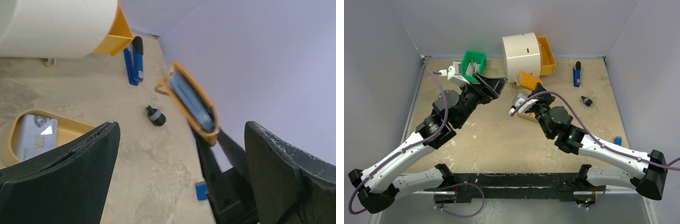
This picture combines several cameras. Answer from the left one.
How far off is the oval orange tray at (9, 144) from the hand's fingertips?
Answer:
The oval orange tray at (9, 144) is located 377 millimetres from the end effector's fingertips.
from the fingertips, is the credit cards at (36, 136) under 500 millimetres away
True or false?
Answer:
true
